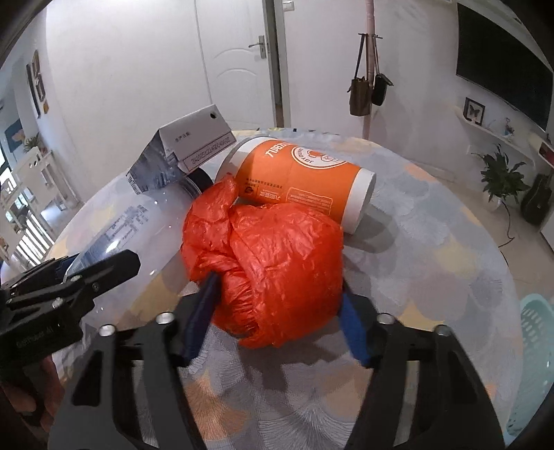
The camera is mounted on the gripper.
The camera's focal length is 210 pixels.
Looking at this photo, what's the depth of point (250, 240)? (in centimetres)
About 10.7 cm.
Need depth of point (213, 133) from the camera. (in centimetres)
13.7 cm, roughly.
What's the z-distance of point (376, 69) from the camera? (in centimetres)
93.6 cm.
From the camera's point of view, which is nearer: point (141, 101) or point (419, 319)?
Point (419, 319).
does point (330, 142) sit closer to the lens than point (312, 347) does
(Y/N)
N
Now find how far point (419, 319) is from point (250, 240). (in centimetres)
About 12.7 cm apart.
